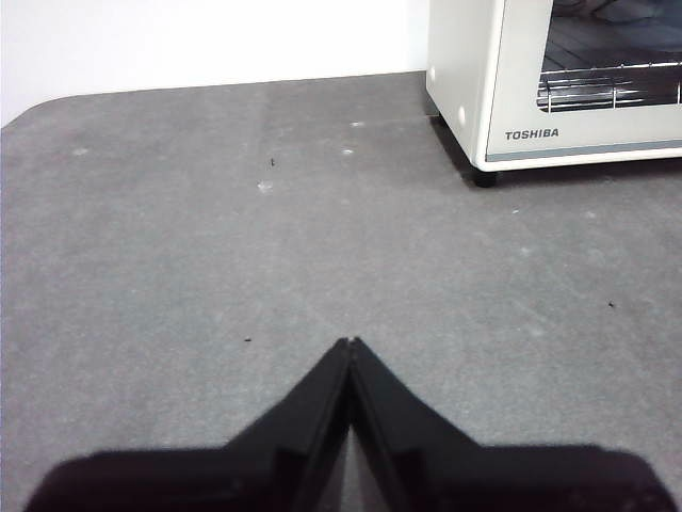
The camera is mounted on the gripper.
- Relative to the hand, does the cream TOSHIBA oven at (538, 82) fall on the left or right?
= right
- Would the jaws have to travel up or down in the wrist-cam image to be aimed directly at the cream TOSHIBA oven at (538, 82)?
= up
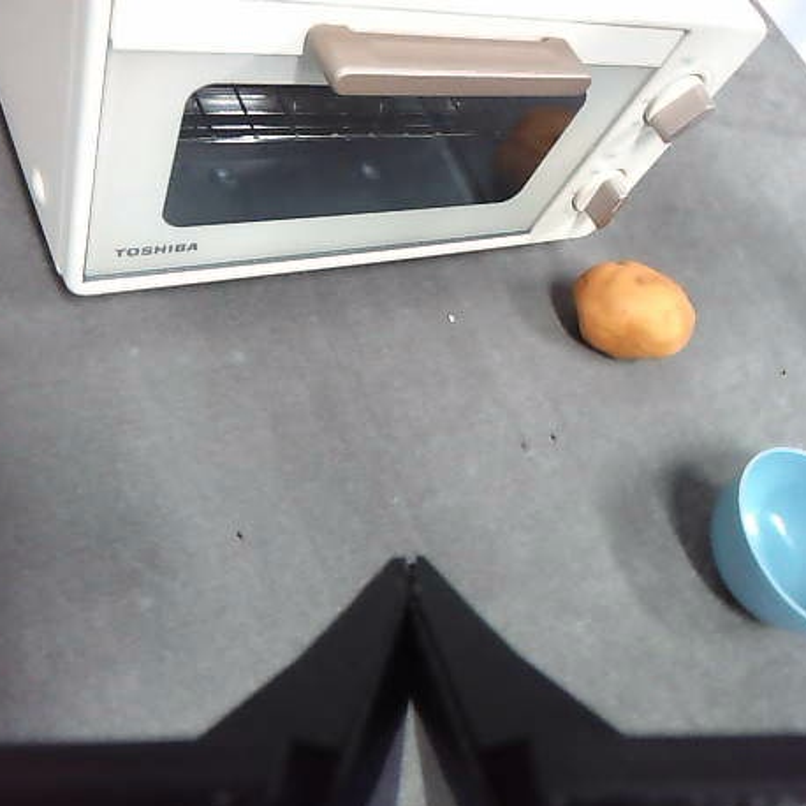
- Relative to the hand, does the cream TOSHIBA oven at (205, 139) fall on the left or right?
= left
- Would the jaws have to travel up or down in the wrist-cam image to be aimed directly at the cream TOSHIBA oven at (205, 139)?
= up
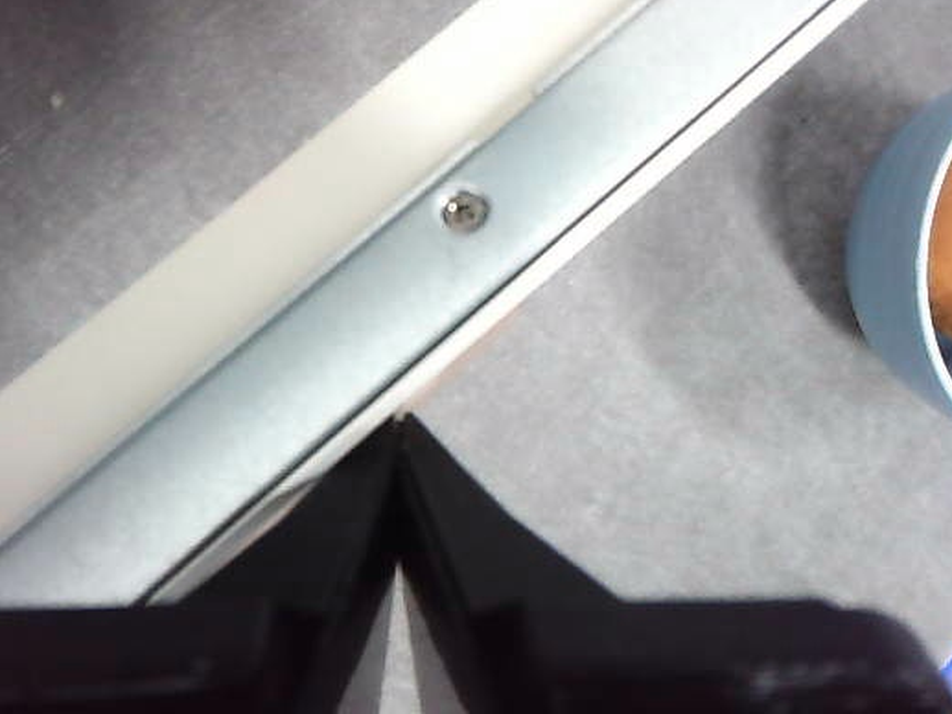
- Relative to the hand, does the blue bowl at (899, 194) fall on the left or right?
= right
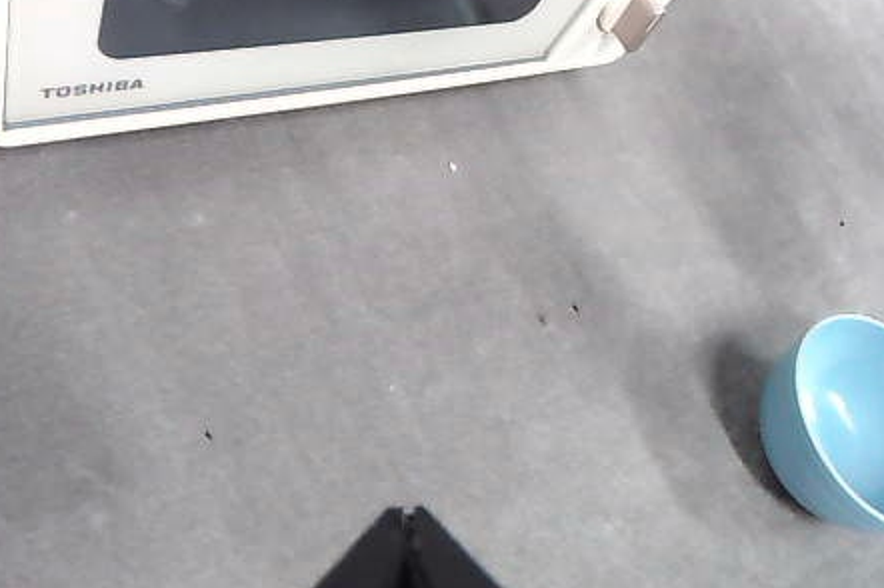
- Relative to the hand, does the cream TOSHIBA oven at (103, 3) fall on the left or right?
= left
